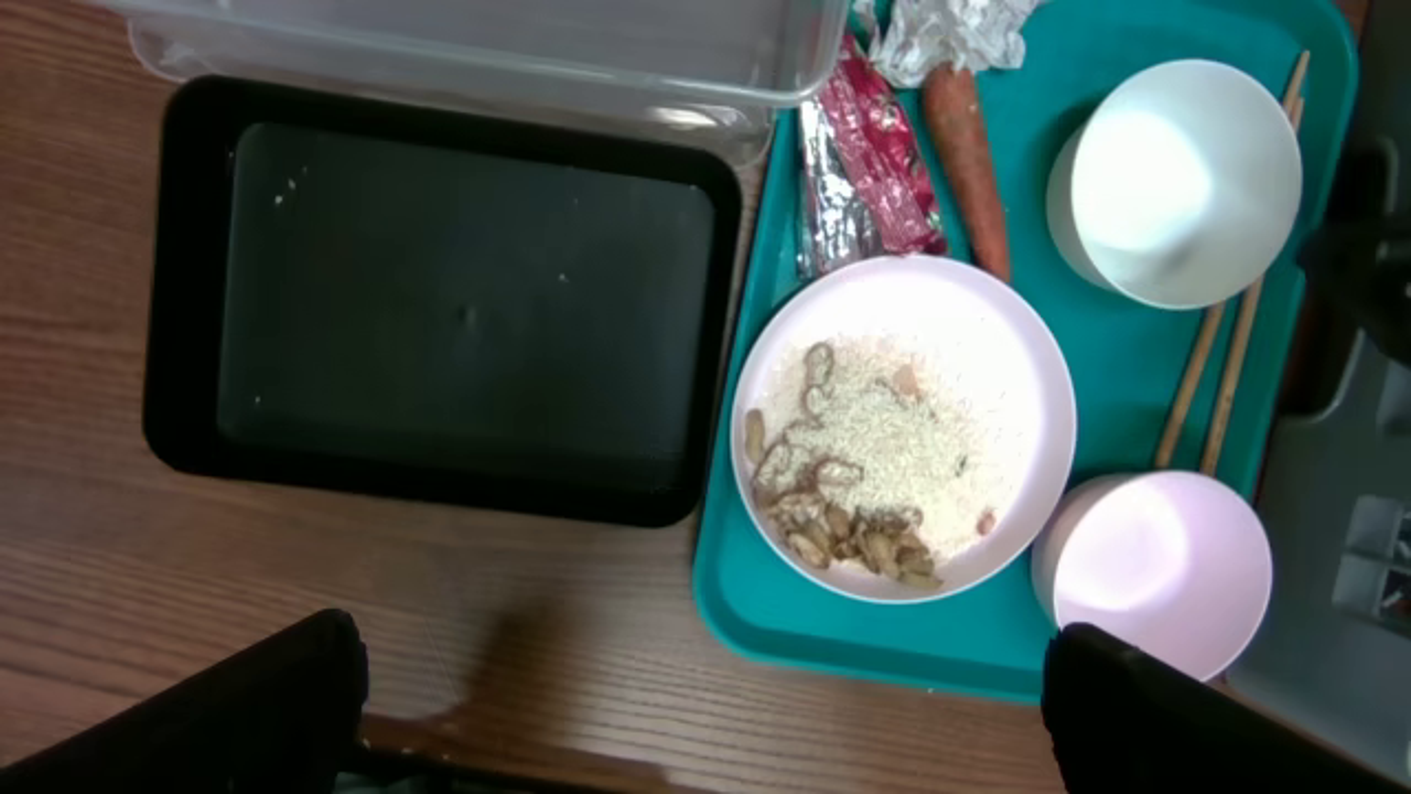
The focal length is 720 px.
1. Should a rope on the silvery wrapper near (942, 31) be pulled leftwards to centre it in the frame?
Yes.
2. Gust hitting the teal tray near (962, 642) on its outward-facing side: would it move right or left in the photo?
Left.
